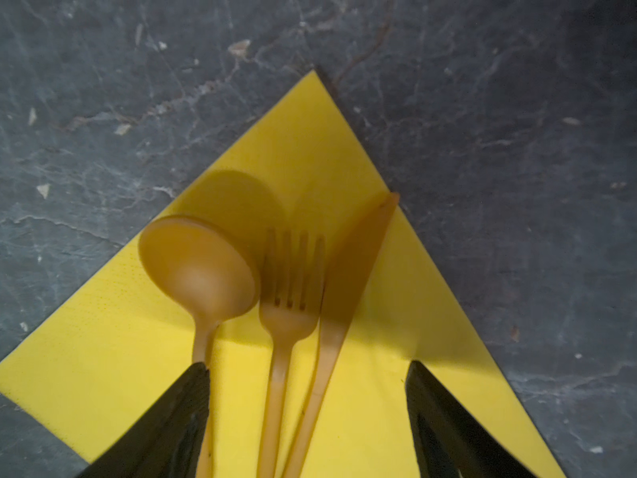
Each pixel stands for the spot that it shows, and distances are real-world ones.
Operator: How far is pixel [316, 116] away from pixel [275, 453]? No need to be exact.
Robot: 0.14 m
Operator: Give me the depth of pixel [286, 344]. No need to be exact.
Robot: 0.10 m
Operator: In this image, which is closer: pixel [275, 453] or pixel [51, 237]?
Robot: Pixel [51, 237]
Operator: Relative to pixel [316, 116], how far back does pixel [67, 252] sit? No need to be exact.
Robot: 0.02 m
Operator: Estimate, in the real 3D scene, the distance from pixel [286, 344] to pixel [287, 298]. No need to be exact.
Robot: 0.02 m
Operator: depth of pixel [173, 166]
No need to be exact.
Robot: 0.09 m
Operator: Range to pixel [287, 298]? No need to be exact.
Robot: 0.10 m
